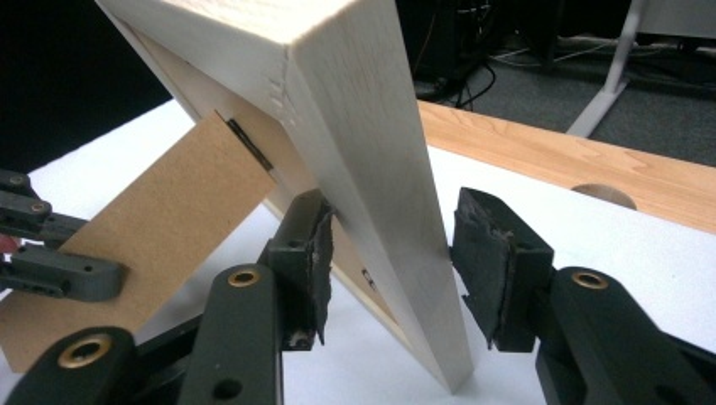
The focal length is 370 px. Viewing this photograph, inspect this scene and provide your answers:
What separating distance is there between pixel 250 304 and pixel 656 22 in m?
1.56

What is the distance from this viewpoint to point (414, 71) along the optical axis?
1493 millimetres

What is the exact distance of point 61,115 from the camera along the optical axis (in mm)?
700

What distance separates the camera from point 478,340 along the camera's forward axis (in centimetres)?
21.0

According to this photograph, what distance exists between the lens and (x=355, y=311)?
238 millimetres

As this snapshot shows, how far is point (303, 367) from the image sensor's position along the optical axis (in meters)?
0.22

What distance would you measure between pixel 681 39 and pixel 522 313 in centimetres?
190.0

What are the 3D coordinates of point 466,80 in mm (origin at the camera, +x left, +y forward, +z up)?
(-489, 1619, 546)

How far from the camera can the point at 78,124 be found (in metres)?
0.72

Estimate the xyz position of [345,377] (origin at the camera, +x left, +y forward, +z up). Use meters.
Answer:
(0.006, 0.209, -0.099)

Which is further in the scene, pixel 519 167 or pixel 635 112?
pixel 635 112

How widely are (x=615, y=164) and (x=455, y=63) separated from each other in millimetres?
1245

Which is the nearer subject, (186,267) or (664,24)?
(186,267)

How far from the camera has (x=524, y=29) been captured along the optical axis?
5.164 feet

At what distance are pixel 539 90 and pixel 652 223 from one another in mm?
1400

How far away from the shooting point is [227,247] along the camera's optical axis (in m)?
0.30

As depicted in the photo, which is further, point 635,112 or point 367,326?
point 635,112

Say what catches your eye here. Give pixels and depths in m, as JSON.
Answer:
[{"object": "stand", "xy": [169, 203], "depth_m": 0.177}]
